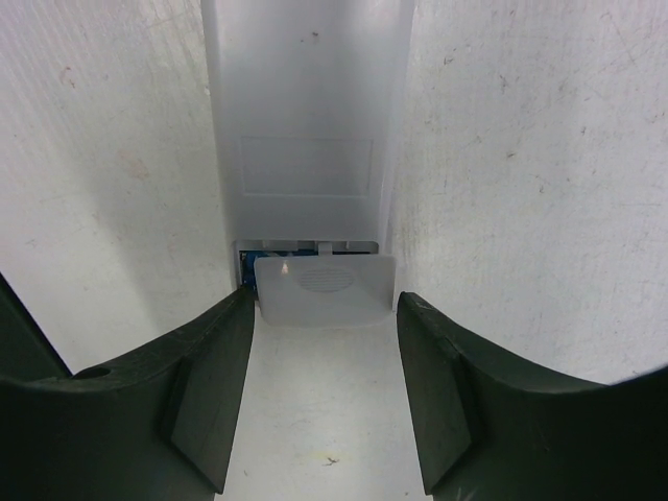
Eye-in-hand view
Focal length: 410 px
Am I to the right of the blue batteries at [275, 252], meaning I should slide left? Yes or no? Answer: Yes
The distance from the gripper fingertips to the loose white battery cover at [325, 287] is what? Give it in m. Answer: It's 0.010 meters.
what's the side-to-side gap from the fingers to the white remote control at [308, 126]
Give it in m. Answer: I'd say 0.004 meters left.
